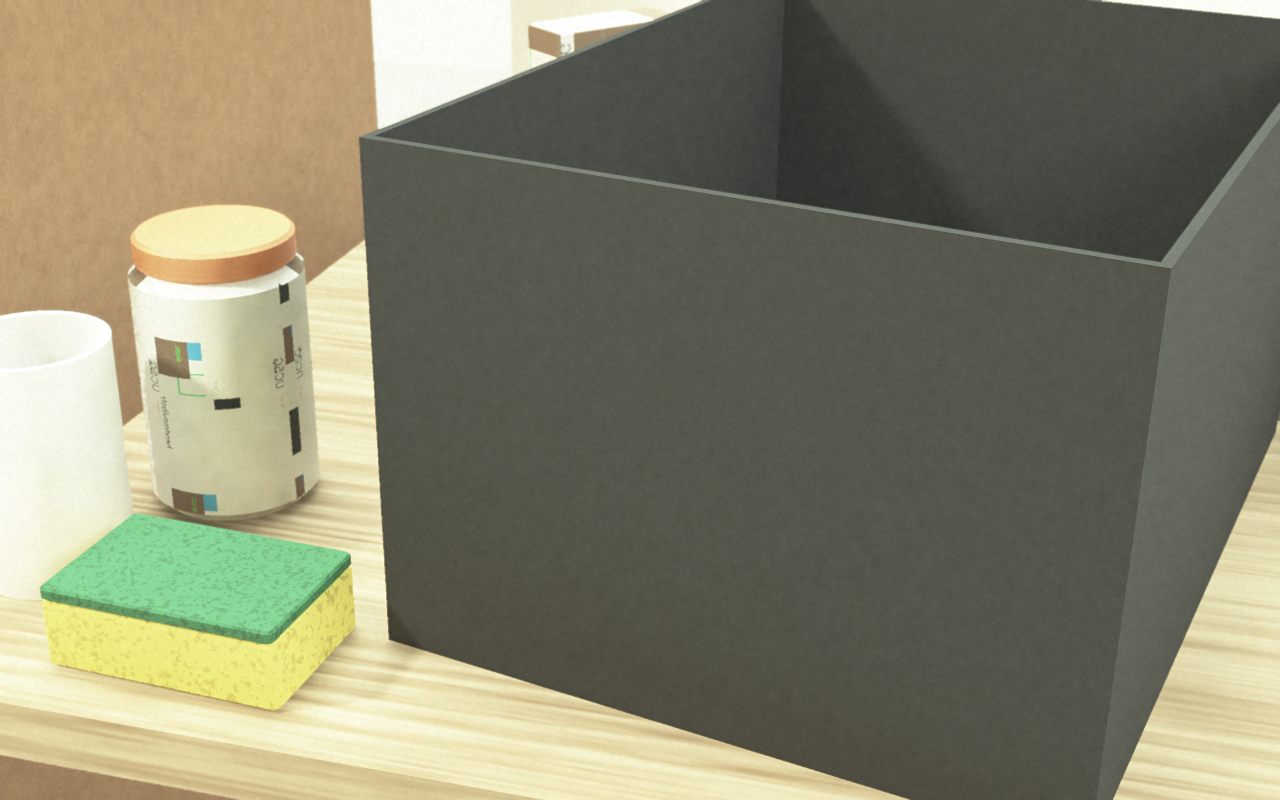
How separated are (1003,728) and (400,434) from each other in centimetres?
26.0

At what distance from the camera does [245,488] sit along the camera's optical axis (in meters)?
0.826

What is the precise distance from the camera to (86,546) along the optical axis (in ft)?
2.517

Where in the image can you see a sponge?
(200, 610)

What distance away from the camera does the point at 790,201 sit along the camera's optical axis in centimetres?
102.1

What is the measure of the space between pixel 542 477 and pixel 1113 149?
0.416 m

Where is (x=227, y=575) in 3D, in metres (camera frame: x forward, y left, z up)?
(0.715, 0.170, -0.072)

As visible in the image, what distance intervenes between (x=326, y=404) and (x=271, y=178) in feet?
1.589

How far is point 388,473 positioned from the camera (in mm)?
706

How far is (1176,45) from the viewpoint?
88.7 cm

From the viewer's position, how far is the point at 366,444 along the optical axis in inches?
36.07

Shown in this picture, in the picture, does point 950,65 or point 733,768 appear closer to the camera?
point 733,768

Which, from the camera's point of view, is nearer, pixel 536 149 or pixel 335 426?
pixel 536 149

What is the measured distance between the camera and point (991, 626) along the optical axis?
0.600 metres

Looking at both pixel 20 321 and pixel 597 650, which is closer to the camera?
pixel 597 650

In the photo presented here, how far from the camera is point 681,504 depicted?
0.643 meters

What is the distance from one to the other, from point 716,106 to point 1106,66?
0.670 ft

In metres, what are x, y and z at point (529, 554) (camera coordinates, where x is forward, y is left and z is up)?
(0.687, 0.044, -0.061)
